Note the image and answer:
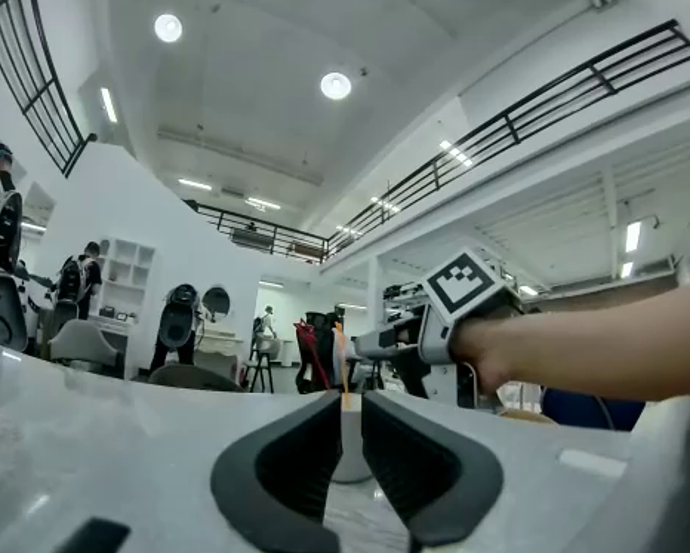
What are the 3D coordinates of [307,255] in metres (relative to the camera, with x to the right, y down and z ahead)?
(-1.093, -0.603, 6.411)

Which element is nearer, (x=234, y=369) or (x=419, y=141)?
(x=234, y=369)

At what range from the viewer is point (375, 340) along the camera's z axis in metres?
0.272

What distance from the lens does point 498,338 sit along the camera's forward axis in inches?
6.59

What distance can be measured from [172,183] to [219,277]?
6.392m

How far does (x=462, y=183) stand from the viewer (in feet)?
8.503

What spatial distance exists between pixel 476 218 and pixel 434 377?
9.935ft

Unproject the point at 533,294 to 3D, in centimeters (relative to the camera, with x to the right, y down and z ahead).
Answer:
(554.5, 49.9, 535.6)

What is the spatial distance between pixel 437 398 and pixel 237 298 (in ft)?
12.545

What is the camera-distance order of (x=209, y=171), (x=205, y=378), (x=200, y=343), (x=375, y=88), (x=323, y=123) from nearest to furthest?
(x=205, y=378) → (x=200, y=343) → (x=375, y=88) → (x=323, y=123) → (x=209, y=171)

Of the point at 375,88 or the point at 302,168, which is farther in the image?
the point at 302,168

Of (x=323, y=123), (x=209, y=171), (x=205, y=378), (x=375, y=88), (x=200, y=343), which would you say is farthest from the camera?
(x=209, y=171)

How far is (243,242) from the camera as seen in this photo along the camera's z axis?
17.636 ft

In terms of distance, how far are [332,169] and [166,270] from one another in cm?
541.6

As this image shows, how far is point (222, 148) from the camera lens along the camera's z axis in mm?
5811

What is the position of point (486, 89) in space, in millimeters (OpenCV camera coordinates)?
(2332, -3172, 2720)

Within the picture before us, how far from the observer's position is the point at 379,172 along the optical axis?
647.3 cm

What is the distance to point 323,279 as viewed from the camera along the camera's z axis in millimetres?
6021

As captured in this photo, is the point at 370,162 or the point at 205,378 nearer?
the point at 205,378

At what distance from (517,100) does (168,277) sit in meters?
5.825

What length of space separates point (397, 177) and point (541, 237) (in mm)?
4618

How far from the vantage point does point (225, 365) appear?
312.8cm

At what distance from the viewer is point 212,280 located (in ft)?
10.970
